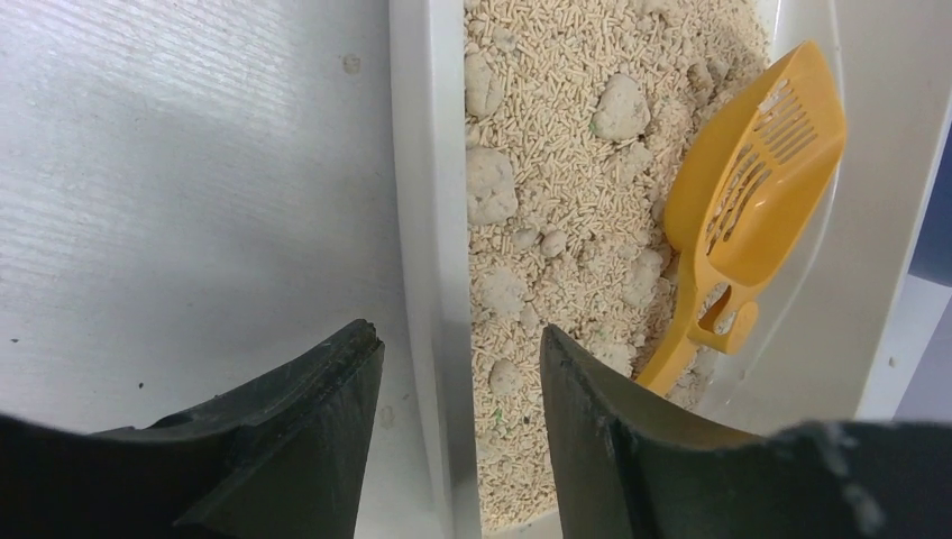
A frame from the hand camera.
the orange slotted scoop at [761, 160] left-right relation to gripper: right
TCP to the litter box at [795, 378] along tool axis: 7 centimeters
the orange slotted scoop at [761, 160] depth from viewpoint: 25 centimeters
sideways alignment to the litter box at [795, 378]: 21 centimeters to the right
